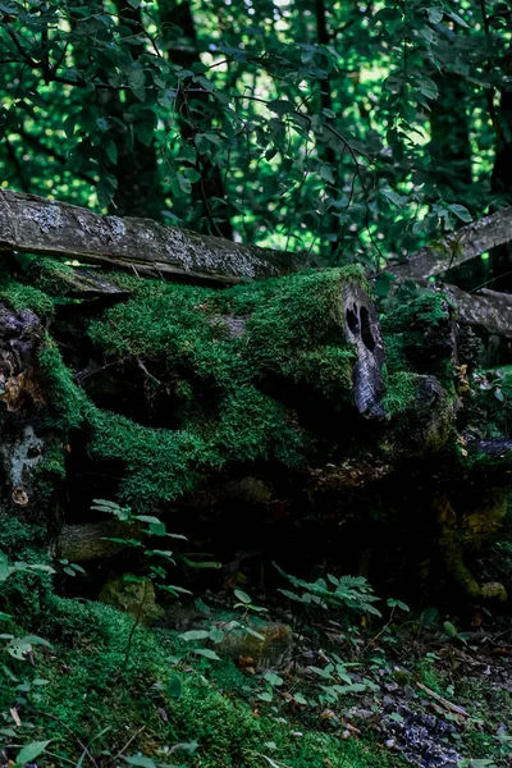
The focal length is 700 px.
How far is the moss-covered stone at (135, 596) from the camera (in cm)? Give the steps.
Endpoints: (104, 585), (163, 614)
Physical size: about 31.8 cm
Size in pixels = sqrt((163 - 104)^2 + (614 - 585)^2) = 66 px
Distance from the camera = focal length * physical size / size in pixels = 700 * 31.8 / 66 = 337.3 cm
